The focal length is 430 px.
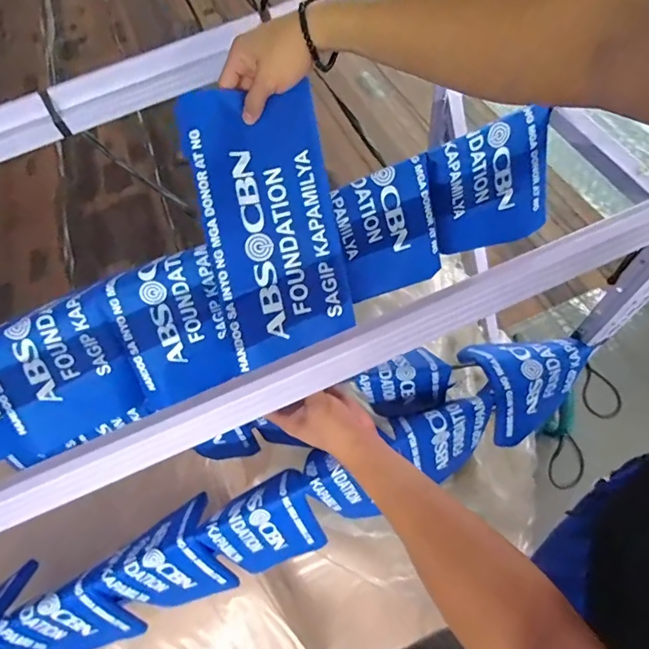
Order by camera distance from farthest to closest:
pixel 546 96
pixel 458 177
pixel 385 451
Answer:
1. pixel 458 177
2. pixel 385 451
3. pixel 546 96

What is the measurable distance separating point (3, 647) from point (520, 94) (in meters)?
0.92

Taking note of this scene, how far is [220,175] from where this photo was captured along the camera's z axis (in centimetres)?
45.5

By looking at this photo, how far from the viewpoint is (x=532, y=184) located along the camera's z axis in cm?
58.9

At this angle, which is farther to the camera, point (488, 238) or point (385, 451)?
point (488, 238)

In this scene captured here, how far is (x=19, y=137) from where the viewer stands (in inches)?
22.03

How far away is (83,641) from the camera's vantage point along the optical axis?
0.67 m

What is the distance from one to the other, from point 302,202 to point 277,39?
0.15 metres

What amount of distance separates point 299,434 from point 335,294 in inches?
6.19

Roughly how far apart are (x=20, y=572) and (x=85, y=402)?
1.212 ft

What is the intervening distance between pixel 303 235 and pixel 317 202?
1.51 inches

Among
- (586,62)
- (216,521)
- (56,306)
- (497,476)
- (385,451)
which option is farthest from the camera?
(497,476)

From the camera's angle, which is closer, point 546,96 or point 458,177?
point 546,96

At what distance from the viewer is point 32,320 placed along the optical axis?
0.50m

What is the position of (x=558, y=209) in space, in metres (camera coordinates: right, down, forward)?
(0.891, -0.439, 1.633)

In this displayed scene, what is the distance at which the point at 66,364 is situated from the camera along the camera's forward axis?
1.711 feet

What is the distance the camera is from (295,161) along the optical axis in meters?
0.46

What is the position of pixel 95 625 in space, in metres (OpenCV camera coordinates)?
(-0.343, 0.450, 0.642)

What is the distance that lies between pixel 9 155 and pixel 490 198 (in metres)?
0.65

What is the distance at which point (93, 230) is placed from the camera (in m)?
1.83

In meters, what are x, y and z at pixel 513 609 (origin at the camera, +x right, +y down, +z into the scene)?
(0.144, 0.216, 0.325)

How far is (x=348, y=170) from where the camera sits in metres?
1.91

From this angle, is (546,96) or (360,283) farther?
(360,283)
